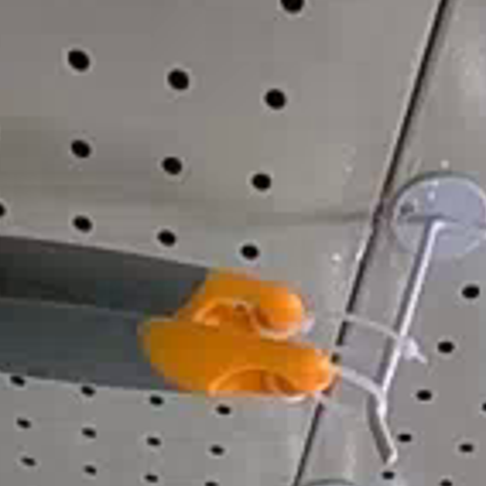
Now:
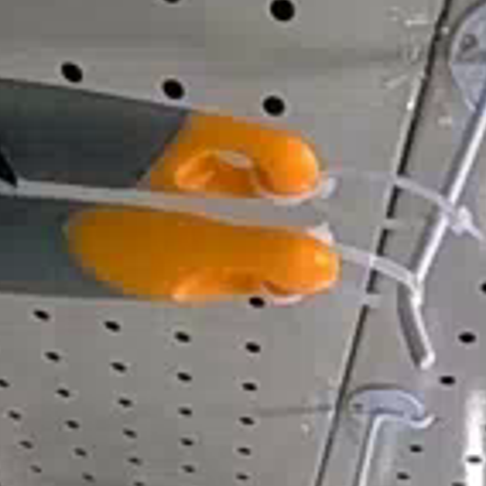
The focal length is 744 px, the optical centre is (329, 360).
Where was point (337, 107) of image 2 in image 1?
[301, 253]
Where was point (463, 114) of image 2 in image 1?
[405, 263]
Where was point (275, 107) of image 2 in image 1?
[251, 252]
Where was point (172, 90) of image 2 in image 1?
[166, 238]
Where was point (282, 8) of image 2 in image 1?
[261, 181]
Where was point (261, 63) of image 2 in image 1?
[242, 220]
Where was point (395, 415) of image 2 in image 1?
out of view
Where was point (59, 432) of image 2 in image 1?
out of view
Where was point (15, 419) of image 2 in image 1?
out of view
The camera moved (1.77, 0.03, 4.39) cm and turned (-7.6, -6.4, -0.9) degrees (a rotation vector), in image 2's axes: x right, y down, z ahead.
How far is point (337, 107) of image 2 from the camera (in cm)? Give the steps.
Same point in image 1: (301, 253)
Lens distortion: small
Corrected for the turn = (301, 253) rotated by (7.6, 6.4, 0.9) degrees = (387, 149)
Parallax in x = 387 - 337 = 50 px
Pixels from centre = 387 - 329 = 58 px
Depth = (focal length · move right - pixels from centre · move ahead) / parallax = (744 · 1.77 - 58 · 4.39) / 50 = (1316.88 - 254.62) / 50 = 1062.26 / 50 = 21.2 cm
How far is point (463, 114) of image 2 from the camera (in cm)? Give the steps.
Same point in image 1: (405, 263)
Lens distortion: small
Corrected for the turn = (405, 263) rotated by (7.6, 6.4, 0.9) degrees = (496, 159)
Parallax in y = 159 - 114 = 45 px
Pixels from centre = 159 - 360 = -201 px
Depth = (focal length · move down - pixels from centre · move ahead) / parallax = (744 · 0.03 - (-201) · 4.39) / 45 = (22.32 - (-882.39)) / 45 = 904.71 / 45 = 20.1 cm
